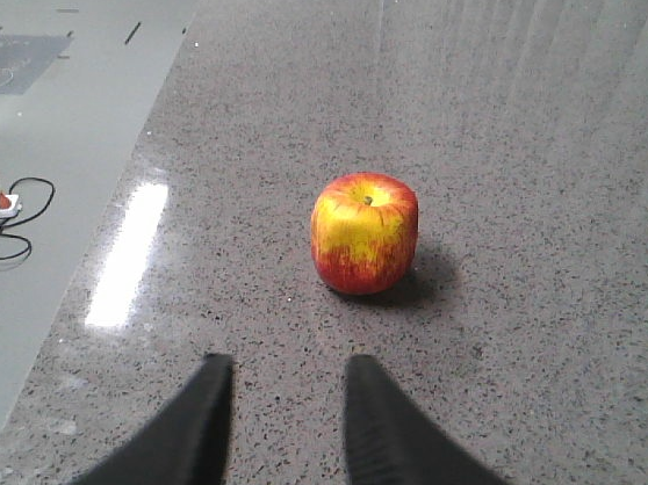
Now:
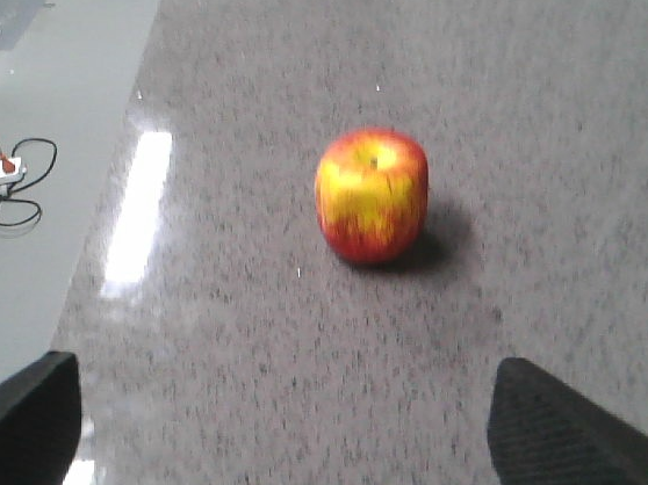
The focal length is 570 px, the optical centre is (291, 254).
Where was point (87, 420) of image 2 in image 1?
[70, 420]
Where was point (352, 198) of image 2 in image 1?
[346, 230]
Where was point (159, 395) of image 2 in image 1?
[144, 402]
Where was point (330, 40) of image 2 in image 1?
[333, 98]
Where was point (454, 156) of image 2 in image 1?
[443, 208]
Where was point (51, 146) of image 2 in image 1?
[49, 187]
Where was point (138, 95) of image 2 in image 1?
[148, 132]
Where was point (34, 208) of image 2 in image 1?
[24, 244]
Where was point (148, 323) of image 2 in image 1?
[138, 336]
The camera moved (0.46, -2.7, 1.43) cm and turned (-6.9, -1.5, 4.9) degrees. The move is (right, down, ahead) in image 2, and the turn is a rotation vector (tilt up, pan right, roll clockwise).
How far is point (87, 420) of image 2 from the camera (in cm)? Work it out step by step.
Same point in image 1: (70, 420)
Lens distortion: small
Corrected for the turn = (70, 420) rotated by (6.9, 1.5, -4.9) degrees = (105, 363)
Shift in y = 363 - 420 = -57 px
Pixels from centre = 363 - 254 = 109 px
Depth = (focal length * move down - pixels from centre * move ahead) / shift = (570 * (-2.7) - 109 * 1.43) / (-57) = (-1539 - 155.87) / (-57) = -1694.87 / (-57) = 29.7 cm
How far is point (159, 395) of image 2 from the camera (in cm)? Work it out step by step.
Same point in image 1: (144, 402)
Lens distortion: small
Corrected for the turn = (144, 402) rotated by (6.9, 1.5, -4.9) degrees = (173, 341)
Shift in y = 341 - 395 = -54 px
Pixels from centre = 341 - 254 = 87 px
Depth = (focal length * move down - pixels from centre * move ahead) / shift = (570 * (-2.7) - 87 * 1.43) / (-54) = (-1539 - 124.41) / (-54) = -1663.41 / (-54) = 30.8 cm
